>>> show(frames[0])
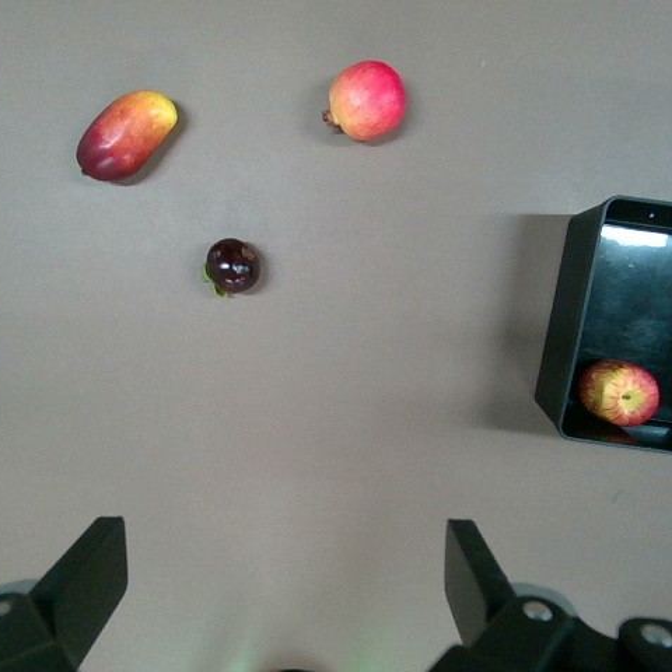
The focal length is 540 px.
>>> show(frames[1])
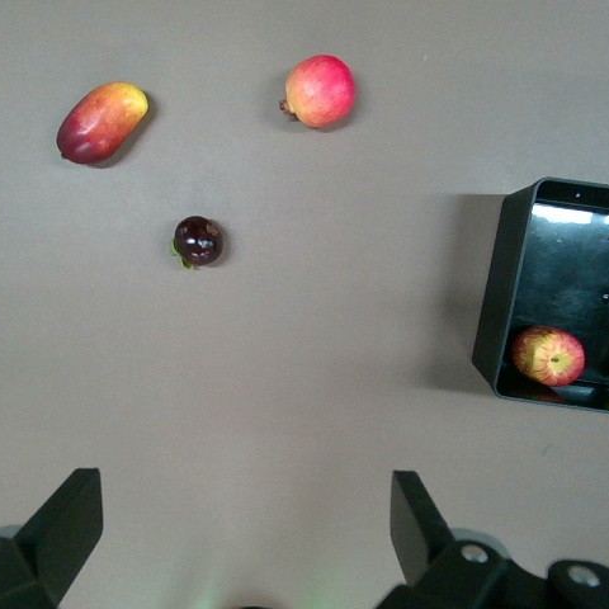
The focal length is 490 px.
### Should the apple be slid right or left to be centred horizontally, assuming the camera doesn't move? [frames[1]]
Left

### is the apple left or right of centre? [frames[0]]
Right

